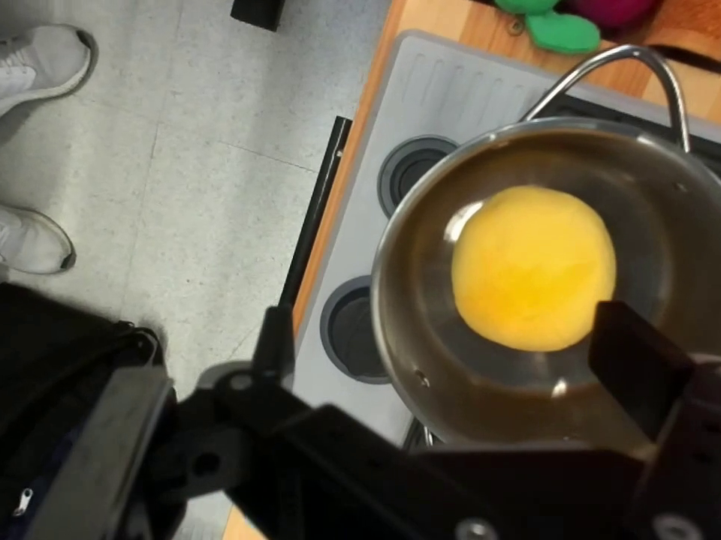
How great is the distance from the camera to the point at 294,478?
0.09 meters

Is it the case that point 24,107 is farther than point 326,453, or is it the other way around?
point 24,107

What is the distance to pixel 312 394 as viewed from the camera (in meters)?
0.31

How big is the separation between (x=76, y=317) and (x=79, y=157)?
0.28 meters

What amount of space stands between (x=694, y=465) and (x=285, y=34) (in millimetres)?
866

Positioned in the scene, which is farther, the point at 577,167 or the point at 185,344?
the point at 185,344

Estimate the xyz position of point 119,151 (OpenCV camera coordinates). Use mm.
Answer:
(-410, -201, 935)

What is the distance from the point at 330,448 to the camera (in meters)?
0.09

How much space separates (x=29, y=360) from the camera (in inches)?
34.30

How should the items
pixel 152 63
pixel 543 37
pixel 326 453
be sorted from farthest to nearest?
pixel 152 63 > pixel 543 37 > pixel 326 453

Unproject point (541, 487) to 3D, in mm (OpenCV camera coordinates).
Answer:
(29, 34, 87)

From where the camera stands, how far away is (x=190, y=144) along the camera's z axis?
2.966 feet

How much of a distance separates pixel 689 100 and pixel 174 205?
0.83 metres

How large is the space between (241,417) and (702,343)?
16.1 centimetres

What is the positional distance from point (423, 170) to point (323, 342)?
0.347ft

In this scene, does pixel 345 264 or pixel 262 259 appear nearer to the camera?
pixel 345 264

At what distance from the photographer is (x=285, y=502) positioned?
9.5 centimetres

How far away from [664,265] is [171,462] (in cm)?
17.2

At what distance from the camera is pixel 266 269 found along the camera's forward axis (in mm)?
912

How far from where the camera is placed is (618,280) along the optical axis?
0.663 ft

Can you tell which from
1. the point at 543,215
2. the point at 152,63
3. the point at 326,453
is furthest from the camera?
the point at 152,63

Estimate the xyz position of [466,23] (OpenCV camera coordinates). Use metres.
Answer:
(0.050, -0.117, 0.262)

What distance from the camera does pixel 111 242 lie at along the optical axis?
3.181 ft
